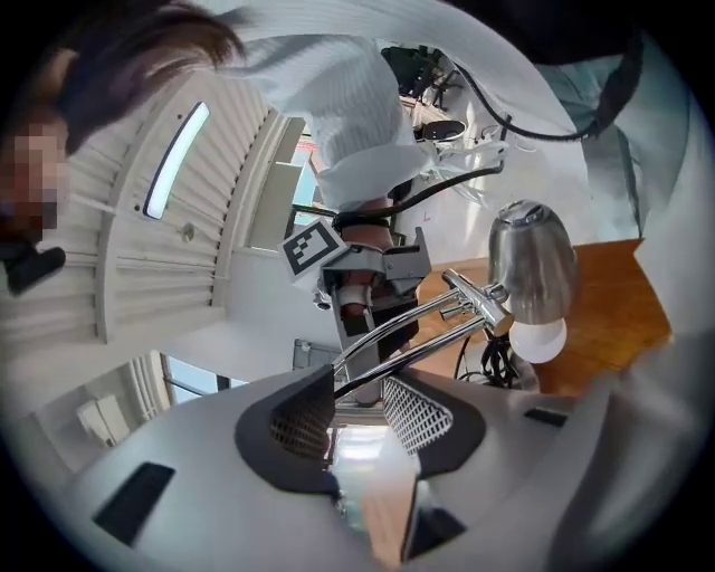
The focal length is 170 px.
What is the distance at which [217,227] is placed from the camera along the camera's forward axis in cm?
218.5

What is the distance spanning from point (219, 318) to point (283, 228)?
191.0cm

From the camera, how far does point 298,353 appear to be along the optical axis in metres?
2.66

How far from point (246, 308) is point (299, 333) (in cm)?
101.5

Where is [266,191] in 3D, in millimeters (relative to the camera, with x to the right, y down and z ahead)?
(-1740, -1783, 2758)

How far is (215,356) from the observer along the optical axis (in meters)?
2.43

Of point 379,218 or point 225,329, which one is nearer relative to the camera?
point 379,218

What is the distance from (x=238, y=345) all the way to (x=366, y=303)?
3335mm

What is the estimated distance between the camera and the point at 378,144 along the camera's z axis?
15.4 cm

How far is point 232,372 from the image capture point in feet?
8.20

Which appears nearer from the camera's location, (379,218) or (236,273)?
(379,218)

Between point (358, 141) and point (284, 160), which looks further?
point (284, 160)

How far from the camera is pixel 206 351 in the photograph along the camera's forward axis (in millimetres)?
2396

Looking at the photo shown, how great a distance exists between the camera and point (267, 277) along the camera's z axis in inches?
103.21

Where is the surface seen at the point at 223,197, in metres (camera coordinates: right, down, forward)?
(-2.175, -1.429, 2.141)

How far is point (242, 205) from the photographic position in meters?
2.48

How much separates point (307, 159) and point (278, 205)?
1179mm
